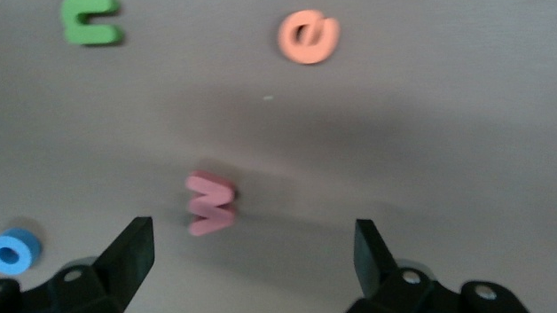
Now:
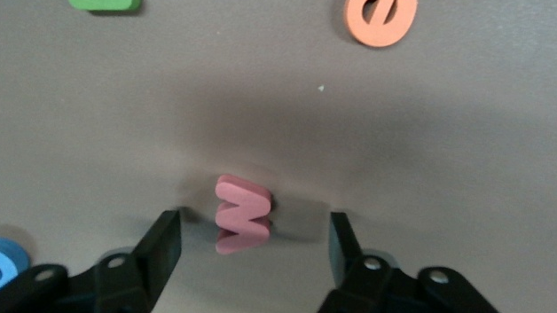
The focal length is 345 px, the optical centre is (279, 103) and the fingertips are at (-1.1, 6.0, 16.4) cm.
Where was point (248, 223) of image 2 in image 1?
[215, 209]
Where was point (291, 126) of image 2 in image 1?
[245, 129]
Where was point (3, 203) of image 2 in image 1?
[18, 199]
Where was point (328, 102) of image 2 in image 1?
[274, 108]
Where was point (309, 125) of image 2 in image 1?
[260, 127]
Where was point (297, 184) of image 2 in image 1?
[255, 176]
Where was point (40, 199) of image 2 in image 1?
[47, 195]
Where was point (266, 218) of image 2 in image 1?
[231, 204]
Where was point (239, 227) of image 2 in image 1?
[208, 213]
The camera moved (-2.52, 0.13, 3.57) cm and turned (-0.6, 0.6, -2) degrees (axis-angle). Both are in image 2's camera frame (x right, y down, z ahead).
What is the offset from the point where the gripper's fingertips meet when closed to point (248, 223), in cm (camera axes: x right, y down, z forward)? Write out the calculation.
Match in image 1: (215, 209)
Lens distortion: small
With the camera's turn undone = (215, 209) rotated by (0.6, -0.6, 2) degrees = (208, 203)
Shift in x = 208 - 248 = -40 px
Pixels from centre = 208 - 279 = -71 px
Depth = (focal length · move right - pixels from centre · move ahead) / shift = (345 · (-2.52) - (-71) · 3.57) / (-40) = (-869.4 - (-253.47)) / (-40) = -615.93 / (-40) = 15.4 cm
Right of the camera = (x - centre x) · depth / focal length = (248 - 279) · 15.4 / 345 = -1.4 cm
Down from the camera = (y - centre y) · depth / focal length = (223 - 103) · 15.4 / 345 = 5.4 cm
From the fingertips = (right, down, depth) - fingertips = (-1.4, 5.4, 15.4) - (-1.1, 6.0, 16.4) = (-0.3, -0.6, -1.0) cm
Is that point where the fingertips would close? yes
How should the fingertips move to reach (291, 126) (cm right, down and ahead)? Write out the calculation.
Match in image 1: (245, 129)
Lens distortion: small
With the camera's turn undone = (245, 129) rotated by (0.6, -0.6, 2) degrees = (241, 124)
Shift in x = 241 - 291 = -50 px
Pixels from centre = 241 - 279 = -38 px
Depth = (focal length · move right - pixels from centre · move ahead) / shift = (345 · (-2.52) - (-38) · 3.57) / (-50) = (-869.4 - (-135.66)) / (-50) = -733.74 / (-50) = 14.7 cm
Right of the camera = (x - centre x) · depth / focal length = (291 - 279) · 14.7 / 345 = 0.5 cm
Down from the camera = (y - centre y) · depth / focal length = (126 - 103) · 14.7 / 345 = 1.0 cm
From the fingertips = (right, down, depth) - fingertips = (0.5, 1.0, 14.7) - (-1.1, 6.0, 16.4) = (1.6, -5.0, -1.7) cm
Is that point where the fingertips would close? no
